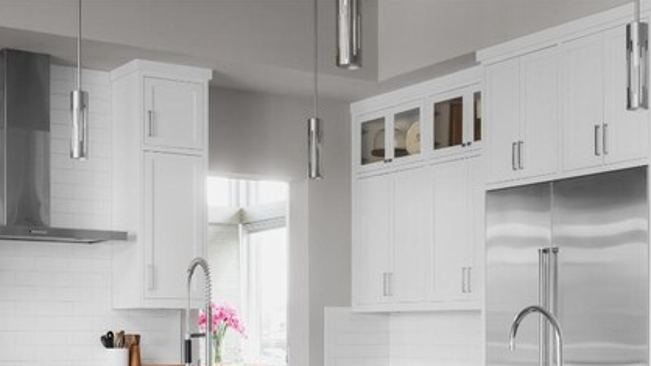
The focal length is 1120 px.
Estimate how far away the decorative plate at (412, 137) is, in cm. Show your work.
Edges: (413, 121), (413, 154)
Actual span ≈ 24.5 cm
Span in pixels = 154 - 121 = 33 px
Depth = focal length × actual span / span in pixels = 1120 × 24.5 / 33 = 831.5 cm
